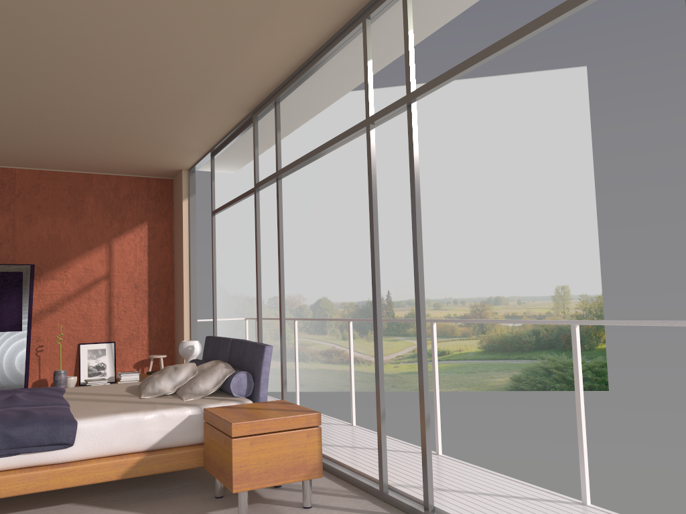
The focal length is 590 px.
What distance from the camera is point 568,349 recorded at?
901 inches

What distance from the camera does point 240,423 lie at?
11.1 ft

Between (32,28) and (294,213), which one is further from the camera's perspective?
(294,213)

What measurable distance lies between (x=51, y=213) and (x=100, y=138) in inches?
74.3

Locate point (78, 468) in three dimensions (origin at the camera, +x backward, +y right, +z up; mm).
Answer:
(-3573, -1589, -1275)

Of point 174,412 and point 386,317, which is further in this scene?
point 386,317

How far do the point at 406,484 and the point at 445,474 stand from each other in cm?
34

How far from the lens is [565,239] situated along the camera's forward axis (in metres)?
23.2

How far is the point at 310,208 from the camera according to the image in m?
25.5

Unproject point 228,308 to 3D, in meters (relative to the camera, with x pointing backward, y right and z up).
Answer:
(-25.88, -4.98, -2.23)

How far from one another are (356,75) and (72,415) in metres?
3.40

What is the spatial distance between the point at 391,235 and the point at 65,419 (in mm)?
21415

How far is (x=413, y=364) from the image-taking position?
2407 centimetres

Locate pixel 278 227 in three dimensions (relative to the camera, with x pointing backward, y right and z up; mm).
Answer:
(-5357, -583, 263)

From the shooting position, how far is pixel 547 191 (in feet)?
77.0

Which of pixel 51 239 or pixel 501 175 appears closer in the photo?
pixel 51 239

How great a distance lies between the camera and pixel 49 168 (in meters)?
7.93

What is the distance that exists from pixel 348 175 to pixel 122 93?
20.1m

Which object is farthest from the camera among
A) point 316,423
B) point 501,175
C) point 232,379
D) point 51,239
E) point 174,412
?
point 501,175

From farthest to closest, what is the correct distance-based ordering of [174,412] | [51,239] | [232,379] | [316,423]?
[51,239]
[232,379]
[174,412]
[316,423]

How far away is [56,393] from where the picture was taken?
4.78 metres

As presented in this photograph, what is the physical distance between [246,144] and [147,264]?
257 cm

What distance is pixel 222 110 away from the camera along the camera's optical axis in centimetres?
581
